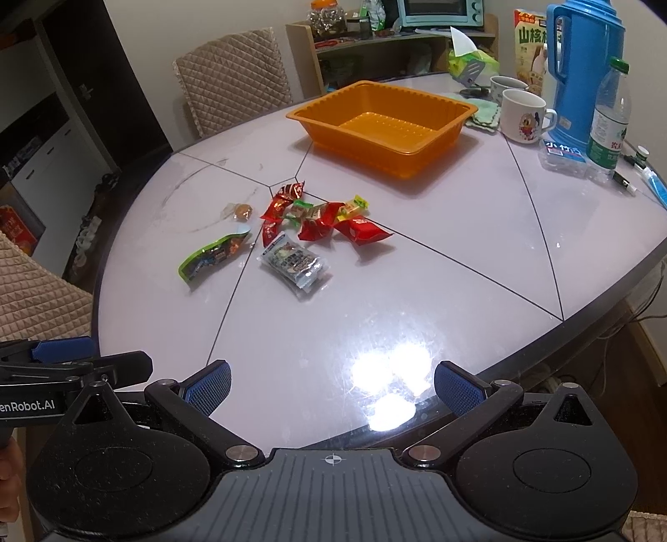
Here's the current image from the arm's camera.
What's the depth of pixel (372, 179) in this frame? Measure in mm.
Around 449 mm

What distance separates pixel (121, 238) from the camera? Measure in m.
Around 0.509 m

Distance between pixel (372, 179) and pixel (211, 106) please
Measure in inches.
Around 41.3 in

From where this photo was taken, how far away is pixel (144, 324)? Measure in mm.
Around 371 mm

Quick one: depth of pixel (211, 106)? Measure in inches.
Around 42.7 in

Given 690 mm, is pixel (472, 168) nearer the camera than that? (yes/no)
Yes

